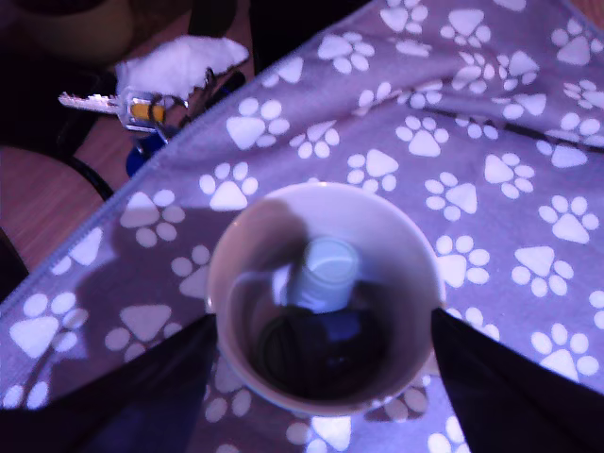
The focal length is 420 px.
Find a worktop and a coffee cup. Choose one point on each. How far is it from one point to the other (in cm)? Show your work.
Worktop: at (491, 142), depth ≈ 27.4 cm
Coffee cup: at (326, 296), depth ≈ 18.5 cm
Difference in the image plane ≈ 13.9 cm
Depth difference = 27.4 - 18.5 = 8.9 cm
Distance = √(difference in the image plane² + depth difference²) = √(13.9² + 8.9²) = 16.5 cm
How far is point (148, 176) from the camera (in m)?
0.22
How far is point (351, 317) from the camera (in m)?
0.18
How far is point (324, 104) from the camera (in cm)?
23.7
